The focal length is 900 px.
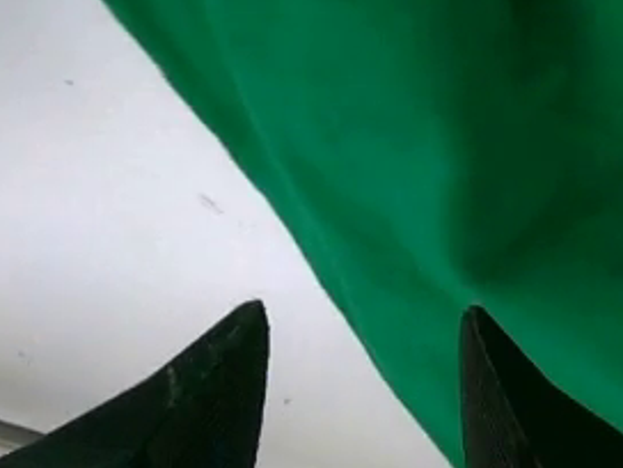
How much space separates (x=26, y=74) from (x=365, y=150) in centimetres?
15.6

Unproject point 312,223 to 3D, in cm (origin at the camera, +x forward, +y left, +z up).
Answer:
(21.1, -0.1, 0.3)

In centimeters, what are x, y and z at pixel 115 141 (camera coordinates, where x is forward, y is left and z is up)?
(28.2, 5.9, 2.9)

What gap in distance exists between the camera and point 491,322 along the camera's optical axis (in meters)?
0.14

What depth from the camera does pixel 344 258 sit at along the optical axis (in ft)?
0.69

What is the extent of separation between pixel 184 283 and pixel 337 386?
0.200 ft

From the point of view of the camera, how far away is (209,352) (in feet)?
0.41

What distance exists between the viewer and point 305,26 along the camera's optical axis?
0.17 meters

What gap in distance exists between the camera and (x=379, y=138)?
17.0 cm

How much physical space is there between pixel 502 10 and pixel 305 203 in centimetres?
6.3

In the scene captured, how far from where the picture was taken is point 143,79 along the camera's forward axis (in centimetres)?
26.0

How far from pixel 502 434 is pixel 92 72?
207 millimetres

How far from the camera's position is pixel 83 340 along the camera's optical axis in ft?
1.17

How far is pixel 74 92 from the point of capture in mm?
280

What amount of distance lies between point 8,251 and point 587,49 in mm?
250

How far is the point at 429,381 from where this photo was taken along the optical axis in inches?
9.04

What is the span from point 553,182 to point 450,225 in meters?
0.03

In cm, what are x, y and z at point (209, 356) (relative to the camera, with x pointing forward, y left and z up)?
(12.1, 1.3, -1.6)
